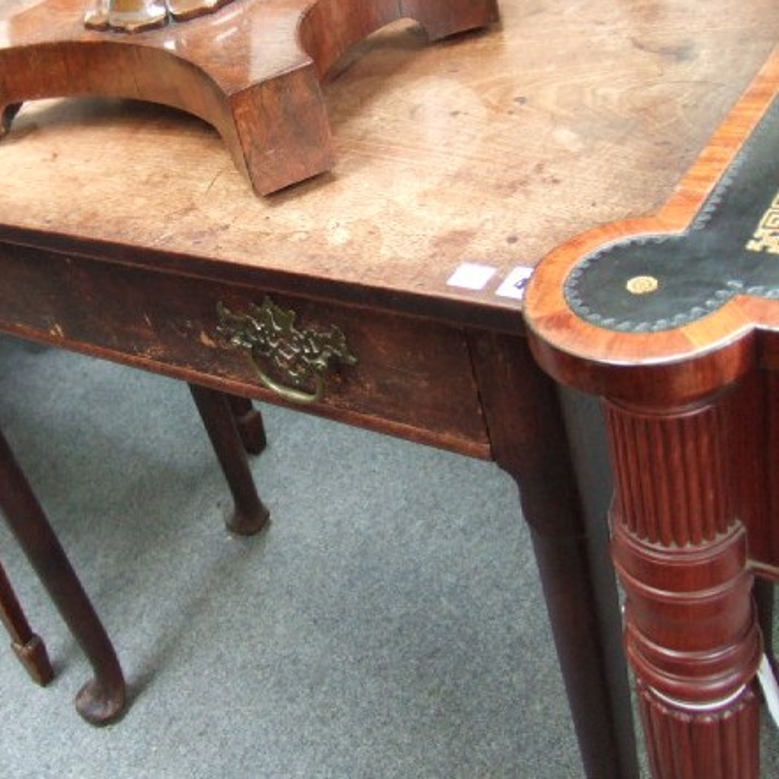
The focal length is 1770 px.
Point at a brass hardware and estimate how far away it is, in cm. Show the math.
Location: (284, 349)
Opposite edges: (215, 311), (351, 365)
Span in the image = √((351 - 215)² + (365 - 311)²) = 146 px
Actual span ≈ 10.5 cm
Depth = focal length × actual span / span in the image = 1770 × 10.5 / 146 = 127.3 cm
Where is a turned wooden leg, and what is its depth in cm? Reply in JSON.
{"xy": [13, 501], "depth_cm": 182.4}
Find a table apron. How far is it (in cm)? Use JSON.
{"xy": [185, 326], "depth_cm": 133.9}
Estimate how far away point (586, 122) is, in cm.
124.0
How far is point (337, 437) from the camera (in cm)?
238.1
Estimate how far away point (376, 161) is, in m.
1.275
